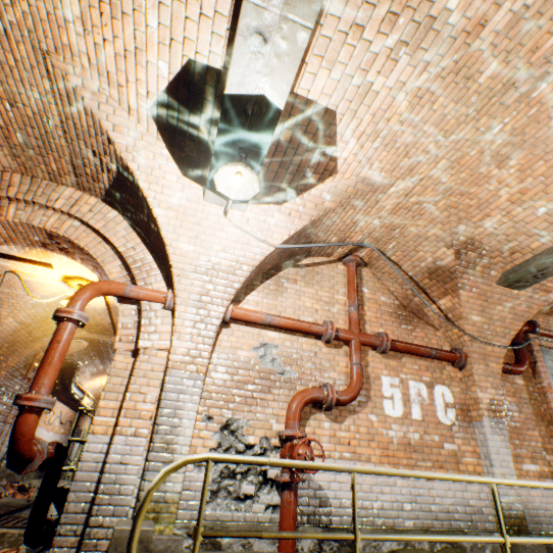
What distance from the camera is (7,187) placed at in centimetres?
464

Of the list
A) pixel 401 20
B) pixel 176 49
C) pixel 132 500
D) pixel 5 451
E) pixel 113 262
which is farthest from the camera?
pixel 5 451

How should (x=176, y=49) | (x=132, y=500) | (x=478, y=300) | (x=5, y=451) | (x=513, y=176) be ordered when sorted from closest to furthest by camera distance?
(x=176, y=49) → (x=132, y=500) → (x=513, y=176) → (x=478, y=300) → (x=5, y=451)

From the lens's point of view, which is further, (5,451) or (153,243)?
(5,451)

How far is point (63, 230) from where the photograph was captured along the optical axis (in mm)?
4757

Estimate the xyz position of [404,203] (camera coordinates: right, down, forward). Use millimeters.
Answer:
(1882, -1068, 4765)

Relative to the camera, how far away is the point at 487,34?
2.91 metres

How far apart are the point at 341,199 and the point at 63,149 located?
3781 mm

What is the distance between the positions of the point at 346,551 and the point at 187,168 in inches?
199

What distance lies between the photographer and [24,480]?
12.9 meters

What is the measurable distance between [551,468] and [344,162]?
6.26 metres

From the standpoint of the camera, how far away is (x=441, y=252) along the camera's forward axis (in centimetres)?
530

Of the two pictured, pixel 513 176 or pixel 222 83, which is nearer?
pixel 222 83

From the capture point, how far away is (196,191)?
4.34 m

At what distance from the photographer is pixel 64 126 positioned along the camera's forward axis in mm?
4129

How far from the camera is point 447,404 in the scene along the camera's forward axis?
5358mm

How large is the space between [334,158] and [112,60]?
253 cm

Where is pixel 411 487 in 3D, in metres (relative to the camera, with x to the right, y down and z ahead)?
(1.93, 3.00, 4.52)

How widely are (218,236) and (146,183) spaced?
1.11 meters

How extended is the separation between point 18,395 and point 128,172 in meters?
2.80

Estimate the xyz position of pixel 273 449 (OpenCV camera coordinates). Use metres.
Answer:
(-0.03, 2.25, 4.20)

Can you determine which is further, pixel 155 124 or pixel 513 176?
pixel 513 176

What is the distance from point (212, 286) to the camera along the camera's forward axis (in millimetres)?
4576
